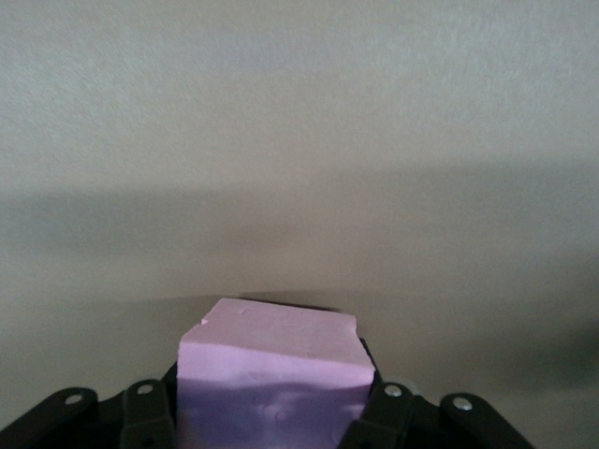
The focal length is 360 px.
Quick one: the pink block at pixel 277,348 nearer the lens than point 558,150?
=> Yes.
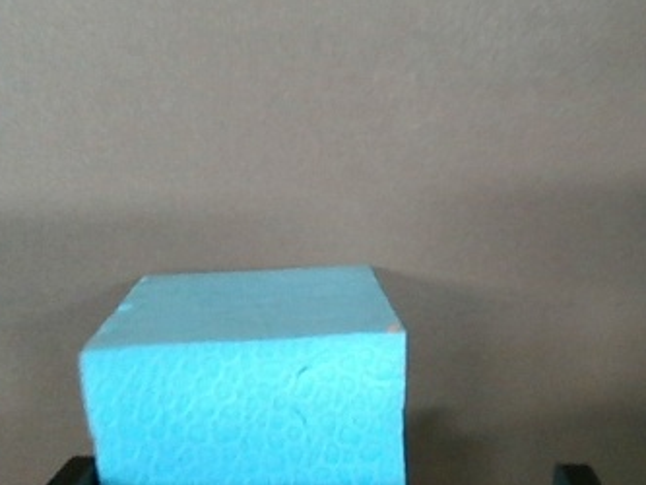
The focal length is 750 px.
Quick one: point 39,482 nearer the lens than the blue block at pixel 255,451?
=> No.
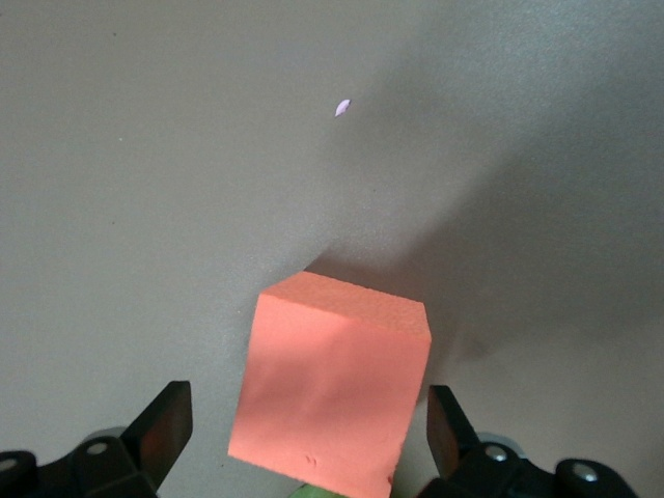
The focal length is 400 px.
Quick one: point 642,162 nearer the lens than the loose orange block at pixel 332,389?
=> No.
